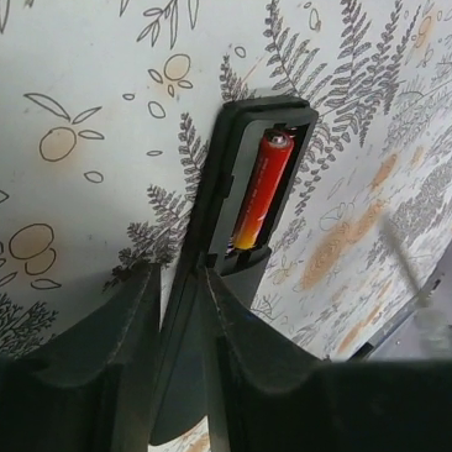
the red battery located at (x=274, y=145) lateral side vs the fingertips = right
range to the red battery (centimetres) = 13.8
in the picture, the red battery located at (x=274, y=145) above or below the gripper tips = above
